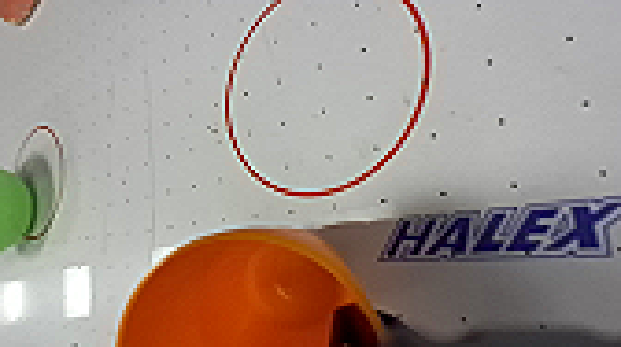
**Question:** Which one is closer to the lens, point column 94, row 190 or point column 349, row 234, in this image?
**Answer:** point column 349, row 234

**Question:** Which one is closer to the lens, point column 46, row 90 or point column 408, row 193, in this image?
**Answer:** point column 408, row 193

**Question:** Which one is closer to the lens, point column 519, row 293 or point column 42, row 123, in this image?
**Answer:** point column 519, row 293

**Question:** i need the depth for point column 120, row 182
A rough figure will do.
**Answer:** 11 inches

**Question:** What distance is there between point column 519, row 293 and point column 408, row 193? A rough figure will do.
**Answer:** 2 inches

